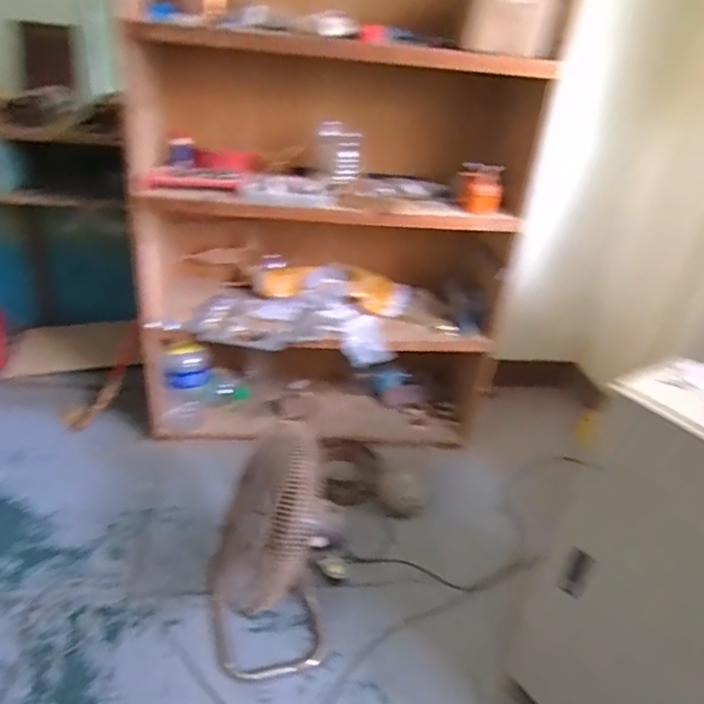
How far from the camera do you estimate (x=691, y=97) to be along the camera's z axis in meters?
1.946

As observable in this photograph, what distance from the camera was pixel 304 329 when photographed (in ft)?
6.648

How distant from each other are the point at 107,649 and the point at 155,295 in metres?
1.074

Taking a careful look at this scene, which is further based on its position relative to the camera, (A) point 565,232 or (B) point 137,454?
(A) point 565,232

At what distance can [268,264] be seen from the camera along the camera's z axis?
2.307 m

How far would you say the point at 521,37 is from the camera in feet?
5.126

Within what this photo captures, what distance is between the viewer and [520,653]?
48.33 inches

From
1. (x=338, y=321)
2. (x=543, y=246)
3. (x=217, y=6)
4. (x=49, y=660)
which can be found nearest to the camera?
(x=49, y=660)

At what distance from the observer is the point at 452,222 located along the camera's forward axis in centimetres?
186.4

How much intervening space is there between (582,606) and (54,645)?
1.321 meters

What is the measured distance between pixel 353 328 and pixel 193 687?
1.245m

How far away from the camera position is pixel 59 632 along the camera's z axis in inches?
59.22

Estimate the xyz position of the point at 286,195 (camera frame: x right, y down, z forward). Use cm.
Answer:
(-20.0, -47.8, 171.6)

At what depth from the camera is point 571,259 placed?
2.472m

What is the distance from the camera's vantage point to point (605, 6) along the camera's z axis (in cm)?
172.8

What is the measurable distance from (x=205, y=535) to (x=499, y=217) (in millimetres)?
1414

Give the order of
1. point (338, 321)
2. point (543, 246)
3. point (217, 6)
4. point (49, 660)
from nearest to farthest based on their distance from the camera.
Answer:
point (49, 660) < point (217, 6) < point (338, 321) < point (543, 246)

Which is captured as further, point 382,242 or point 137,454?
point 382,242

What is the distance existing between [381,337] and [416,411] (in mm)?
420

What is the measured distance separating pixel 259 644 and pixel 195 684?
0.189 metres

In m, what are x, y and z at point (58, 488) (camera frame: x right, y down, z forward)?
(-1.016, 0.472, 1.946)

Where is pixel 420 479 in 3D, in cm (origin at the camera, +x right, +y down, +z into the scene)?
(25.3, 47.2, 207.7)

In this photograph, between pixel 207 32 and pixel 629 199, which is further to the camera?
pixel 629 199
